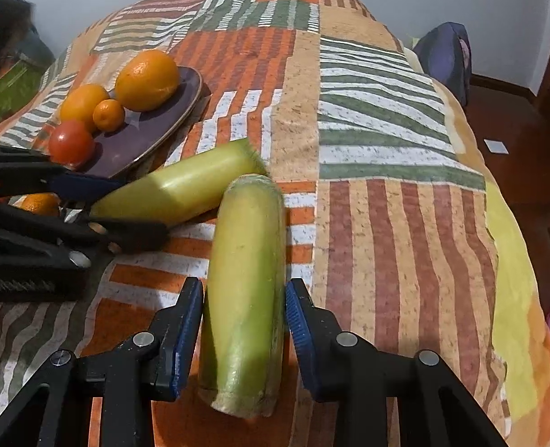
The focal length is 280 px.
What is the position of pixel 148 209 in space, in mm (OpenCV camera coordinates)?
(-71, -8, 147)

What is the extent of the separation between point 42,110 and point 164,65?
34.9 cm

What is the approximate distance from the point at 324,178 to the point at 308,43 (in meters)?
0.254

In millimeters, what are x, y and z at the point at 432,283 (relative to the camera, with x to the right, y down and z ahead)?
(82, 31, 127)

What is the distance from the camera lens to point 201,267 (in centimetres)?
14.9

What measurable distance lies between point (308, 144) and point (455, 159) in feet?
0.431

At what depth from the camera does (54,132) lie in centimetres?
19.3

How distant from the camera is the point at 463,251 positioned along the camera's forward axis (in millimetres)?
142

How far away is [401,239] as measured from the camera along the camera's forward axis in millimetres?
144

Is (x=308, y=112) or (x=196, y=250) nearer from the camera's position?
(x=196, y=250)

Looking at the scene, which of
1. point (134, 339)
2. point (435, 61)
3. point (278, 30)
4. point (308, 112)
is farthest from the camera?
point (435, 61)

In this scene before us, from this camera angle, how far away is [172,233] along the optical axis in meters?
0.162

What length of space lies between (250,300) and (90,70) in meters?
0.494

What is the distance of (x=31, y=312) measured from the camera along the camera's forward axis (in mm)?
129

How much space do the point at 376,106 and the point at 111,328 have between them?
9.71 inches

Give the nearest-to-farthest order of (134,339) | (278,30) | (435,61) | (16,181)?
(134,339), (16,181), (278,30), (435,61)

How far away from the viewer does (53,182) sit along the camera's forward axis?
127 mm

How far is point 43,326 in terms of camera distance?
0.124 metres

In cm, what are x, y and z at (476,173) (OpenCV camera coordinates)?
(15.1, -3.5, 16.6)

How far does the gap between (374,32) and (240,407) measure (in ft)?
1.528

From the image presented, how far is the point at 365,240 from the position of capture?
0.145m

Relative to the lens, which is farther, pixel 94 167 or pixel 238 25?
pixel 238 25

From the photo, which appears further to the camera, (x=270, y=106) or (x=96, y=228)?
(x=270, y=106)
